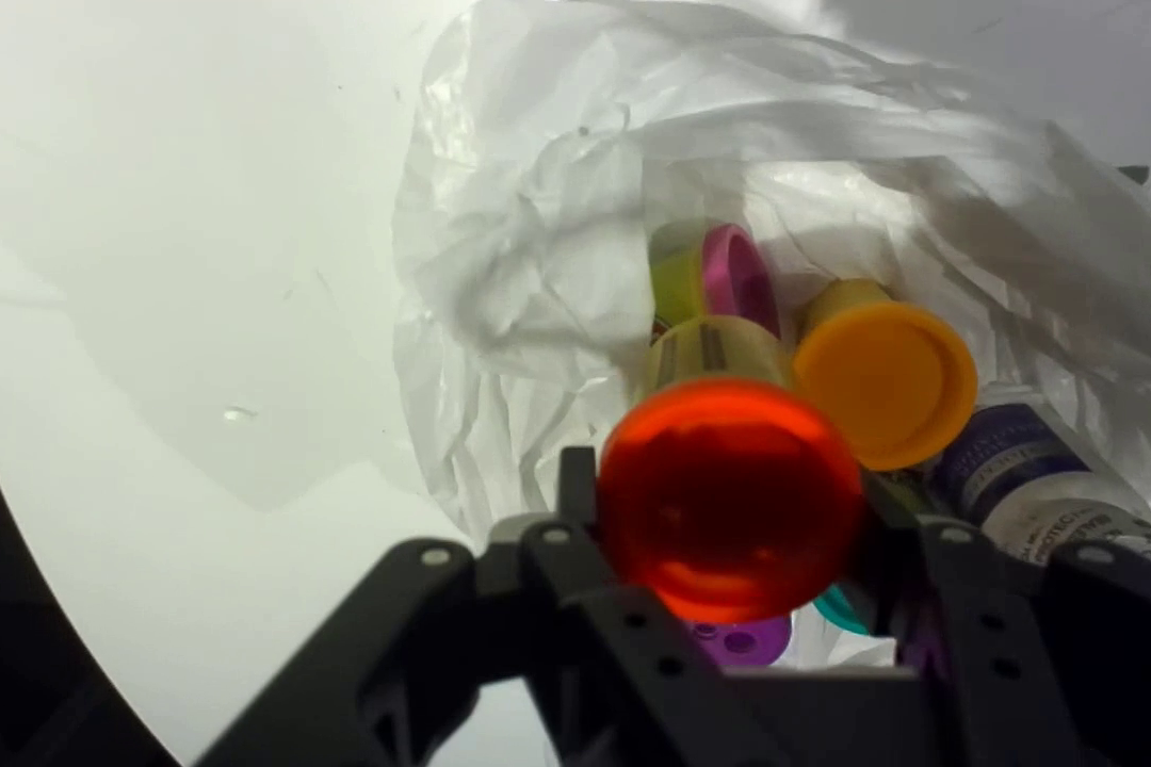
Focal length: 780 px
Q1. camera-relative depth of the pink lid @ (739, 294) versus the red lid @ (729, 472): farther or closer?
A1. farther

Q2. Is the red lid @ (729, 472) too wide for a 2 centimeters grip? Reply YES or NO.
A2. YES

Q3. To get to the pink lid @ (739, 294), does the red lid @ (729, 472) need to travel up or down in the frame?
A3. up

